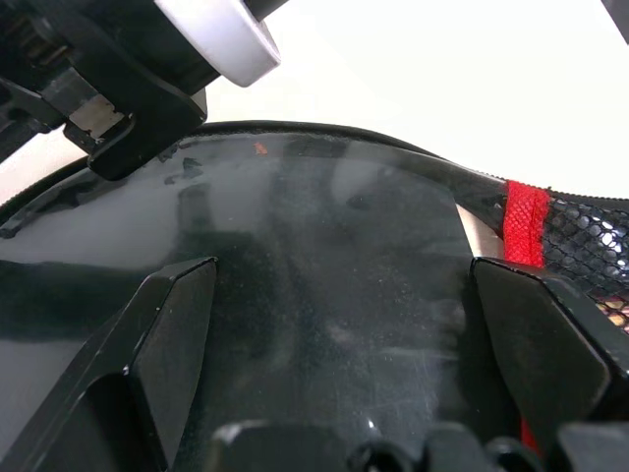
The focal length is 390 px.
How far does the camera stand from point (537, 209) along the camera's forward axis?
4.53 inches

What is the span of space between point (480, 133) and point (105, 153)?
0.136 metres

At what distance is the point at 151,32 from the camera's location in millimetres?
71

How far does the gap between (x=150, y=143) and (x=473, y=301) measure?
88 mm

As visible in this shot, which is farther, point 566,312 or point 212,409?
point 212,409

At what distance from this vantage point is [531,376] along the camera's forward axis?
0.247 ft

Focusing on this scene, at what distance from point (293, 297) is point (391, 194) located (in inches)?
1.78

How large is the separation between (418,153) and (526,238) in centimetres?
4.2

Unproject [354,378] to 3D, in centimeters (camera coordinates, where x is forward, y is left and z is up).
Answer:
(9.1, -0.9, -3.3)

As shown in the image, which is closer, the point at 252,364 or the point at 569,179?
the point at 252,364

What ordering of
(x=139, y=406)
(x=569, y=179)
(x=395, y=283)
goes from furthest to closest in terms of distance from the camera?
1. (x=569, y=179)
2. (x=395, y=283)
3. (x=139, y=406)

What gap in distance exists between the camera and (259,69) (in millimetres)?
71

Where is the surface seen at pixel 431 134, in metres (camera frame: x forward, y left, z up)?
(0.157, -0.048, 0.043)

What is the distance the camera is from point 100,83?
75 millimetres

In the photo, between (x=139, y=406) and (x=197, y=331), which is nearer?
(x=139, y=406)

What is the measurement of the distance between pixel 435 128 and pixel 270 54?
0.355 ft

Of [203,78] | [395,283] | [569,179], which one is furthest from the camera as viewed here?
[569,179]

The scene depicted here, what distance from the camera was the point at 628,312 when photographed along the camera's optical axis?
93 mm

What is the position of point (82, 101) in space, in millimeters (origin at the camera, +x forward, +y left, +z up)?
(79, 48, 28)

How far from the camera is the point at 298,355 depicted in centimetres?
9.4

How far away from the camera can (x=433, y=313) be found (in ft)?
0.327

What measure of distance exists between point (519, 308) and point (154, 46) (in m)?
0.090

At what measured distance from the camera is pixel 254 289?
105 millimetres
